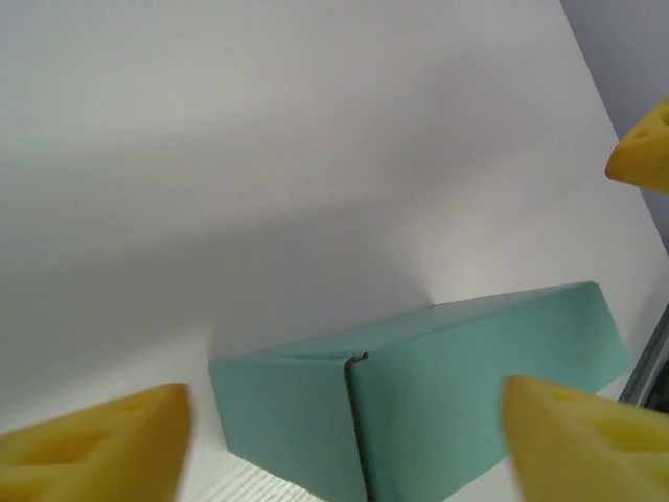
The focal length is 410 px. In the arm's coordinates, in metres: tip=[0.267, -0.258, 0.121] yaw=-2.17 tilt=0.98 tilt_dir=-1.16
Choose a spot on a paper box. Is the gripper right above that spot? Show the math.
Paper box: pixel (377, 412)
Spot straight below the gripper: (185, 394)
Offset right in the picture ≈ 0.014 m
Offset up in the picture ≈ -0.003 m
Picture right, in the arm's axes = (cos(yaw), sin(yaw)) = (cos(-2.17), sin(-2.17)) = (-0.564, -0.826)
Picture up, in the arm's axes = (-sin(yaw), cos(yaw)) = (0.826, -0.564)
Move = offset right × picture right + offset up × picture up = 0.014 × (-0.564, -0.826) + (-0.003) × (0.826, -0.564) = (-0.010, -0.010) m
Goal = tip + move = (0.267, -0.258) + (-0.010, -0.010) = (0.257, -0.268) m
Length of the move = √((-0.010)² + (-0.010)²) = 0.014 m
Lined up (within 0.02 m)? 0.014 < 0.02, so yes
